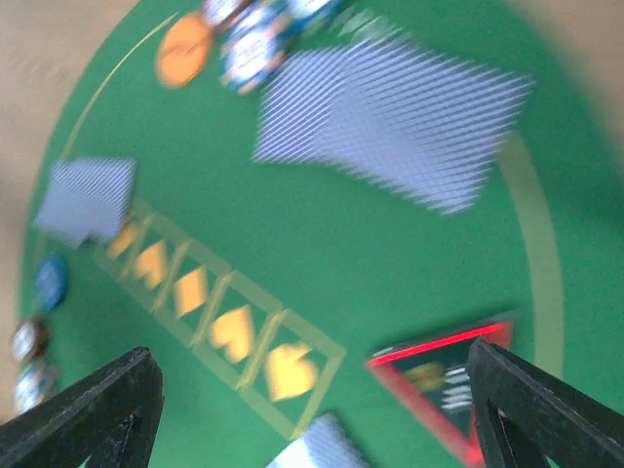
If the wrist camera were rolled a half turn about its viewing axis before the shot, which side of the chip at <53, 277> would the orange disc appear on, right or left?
left
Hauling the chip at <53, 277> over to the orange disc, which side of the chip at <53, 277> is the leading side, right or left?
right
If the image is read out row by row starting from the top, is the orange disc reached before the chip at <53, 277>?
yes
